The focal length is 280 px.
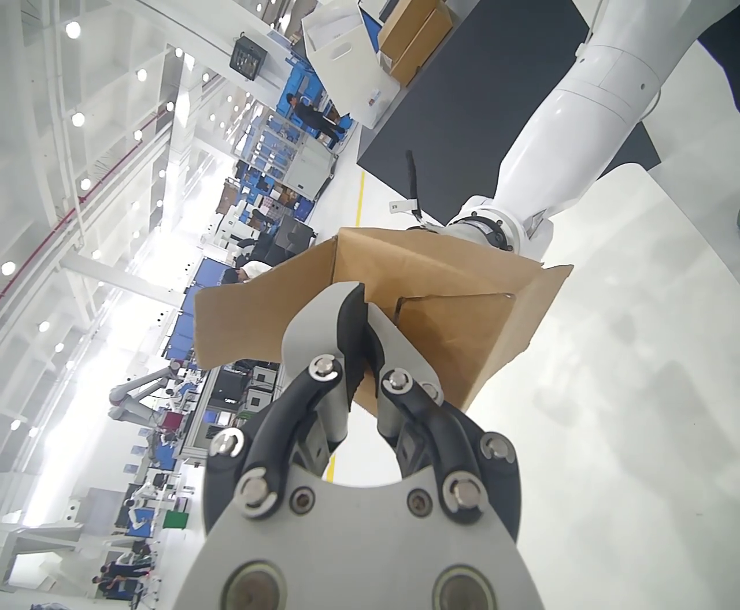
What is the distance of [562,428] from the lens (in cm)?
39.2

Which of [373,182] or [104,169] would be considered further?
[104,169]

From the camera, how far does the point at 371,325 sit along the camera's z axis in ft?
0.392

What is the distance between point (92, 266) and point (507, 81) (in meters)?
8.449

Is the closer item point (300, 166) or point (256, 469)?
point (256, 469)

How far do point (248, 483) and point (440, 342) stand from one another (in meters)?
0.100

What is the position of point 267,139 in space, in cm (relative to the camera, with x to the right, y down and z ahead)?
(-194.6, -351.6, 560.7)

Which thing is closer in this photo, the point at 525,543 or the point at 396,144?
the point at 525,543

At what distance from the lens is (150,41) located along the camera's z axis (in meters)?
5.366

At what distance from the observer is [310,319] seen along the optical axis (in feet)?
0.352

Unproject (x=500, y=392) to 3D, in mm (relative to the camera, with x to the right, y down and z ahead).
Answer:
(251, 151, 493)

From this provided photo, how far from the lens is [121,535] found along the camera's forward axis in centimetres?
540.3

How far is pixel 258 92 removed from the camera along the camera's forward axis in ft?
19.603

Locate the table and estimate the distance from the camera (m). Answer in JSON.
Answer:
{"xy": [637, 376], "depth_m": 0.339}

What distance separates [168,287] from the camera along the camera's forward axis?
6.839 m

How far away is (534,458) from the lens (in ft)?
1.341

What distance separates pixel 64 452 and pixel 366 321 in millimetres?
8907

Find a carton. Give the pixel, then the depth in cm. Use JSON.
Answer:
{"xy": [457, 312], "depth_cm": 12.7}

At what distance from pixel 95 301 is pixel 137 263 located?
134.8 cm
